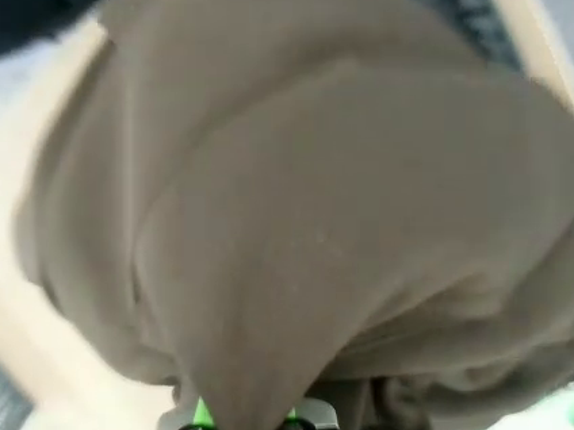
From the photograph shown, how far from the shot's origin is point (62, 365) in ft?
2.27

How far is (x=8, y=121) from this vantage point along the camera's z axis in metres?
0.51

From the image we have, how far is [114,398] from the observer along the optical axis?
27.34 inches

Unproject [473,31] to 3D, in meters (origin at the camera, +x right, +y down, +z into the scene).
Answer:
(0.109, -0.109, 0.264)

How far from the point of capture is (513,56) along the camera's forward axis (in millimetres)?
262

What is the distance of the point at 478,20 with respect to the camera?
259 millimetres

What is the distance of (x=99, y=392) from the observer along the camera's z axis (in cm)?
69.7

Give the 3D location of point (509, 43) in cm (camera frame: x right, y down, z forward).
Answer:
(13.1, -10.2, 25.9)

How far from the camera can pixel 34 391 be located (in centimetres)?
75.7

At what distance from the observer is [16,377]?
29.56 inches

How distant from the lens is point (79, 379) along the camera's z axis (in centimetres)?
69.6
